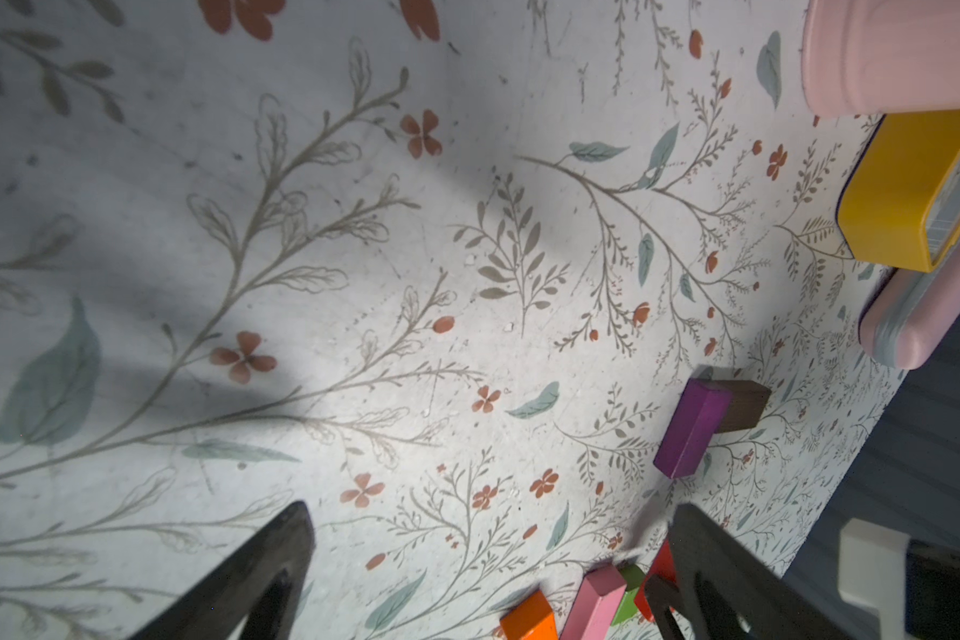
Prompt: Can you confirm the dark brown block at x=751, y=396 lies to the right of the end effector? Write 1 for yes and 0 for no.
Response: 1

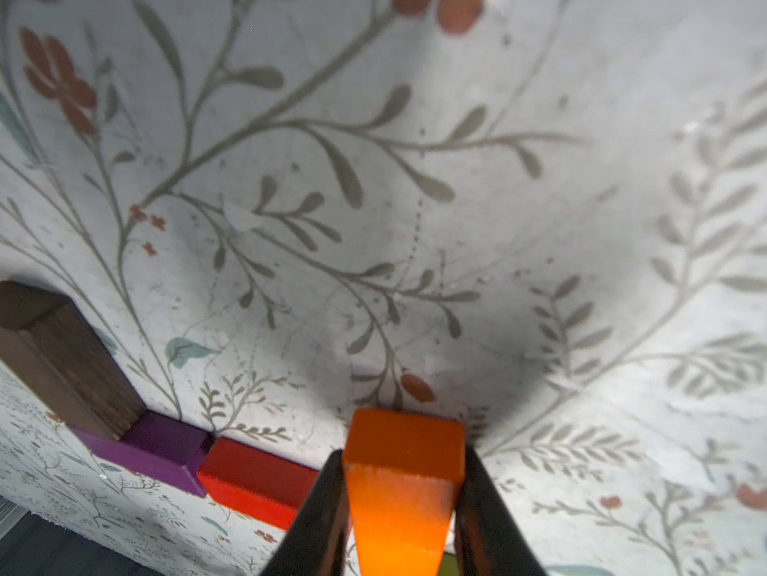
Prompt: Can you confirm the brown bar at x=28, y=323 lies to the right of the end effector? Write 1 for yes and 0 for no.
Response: 0

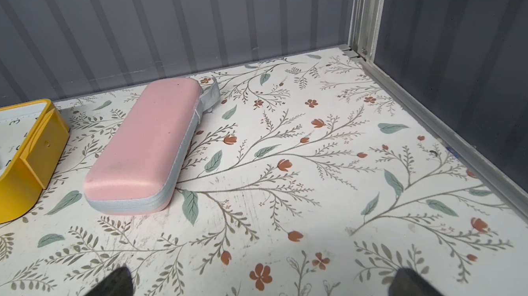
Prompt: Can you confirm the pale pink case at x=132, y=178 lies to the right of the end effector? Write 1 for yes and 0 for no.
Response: 0

